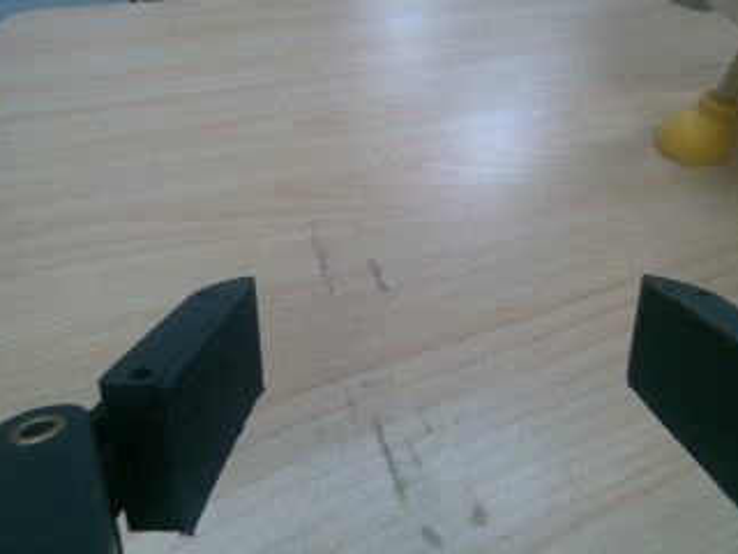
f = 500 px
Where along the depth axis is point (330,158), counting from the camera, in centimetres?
Maybe 26.6 cm.

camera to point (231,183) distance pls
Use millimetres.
Approximately 250 mm.

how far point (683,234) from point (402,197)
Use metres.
The distance is about 0.142 m.

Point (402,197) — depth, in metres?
It's roughly 0.249 m from the lens.

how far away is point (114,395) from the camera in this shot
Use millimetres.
Depth: 67 mm.

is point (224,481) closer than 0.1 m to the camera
no

